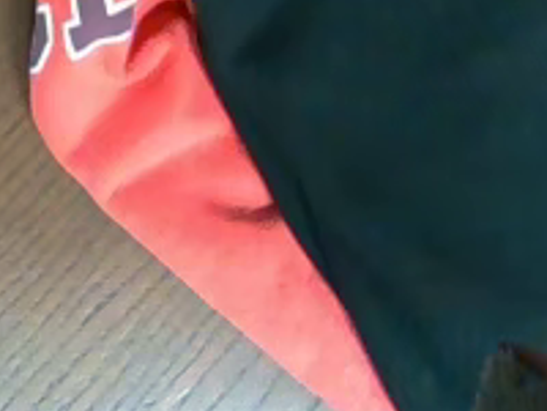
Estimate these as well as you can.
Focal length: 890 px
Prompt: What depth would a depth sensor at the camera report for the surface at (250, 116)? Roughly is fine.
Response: 239 millimetres.

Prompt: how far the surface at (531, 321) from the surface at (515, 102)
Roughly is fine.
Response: 58 millimetres.

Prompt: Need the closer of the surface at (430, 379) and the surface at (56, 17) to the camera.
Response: The surface at (56, 17).

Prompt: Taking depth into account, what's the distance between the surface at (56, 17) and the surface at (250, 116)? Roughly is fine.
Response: 57 millimetres.

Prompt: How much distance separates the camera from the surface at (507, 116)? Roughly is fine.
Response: 256 millimetres.

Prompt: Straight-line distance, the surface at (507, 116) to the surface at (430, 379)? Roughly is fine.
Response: 73 millimetres.

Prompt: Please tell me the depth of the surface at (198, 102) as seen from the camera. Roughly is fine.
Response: 245 millimetres.

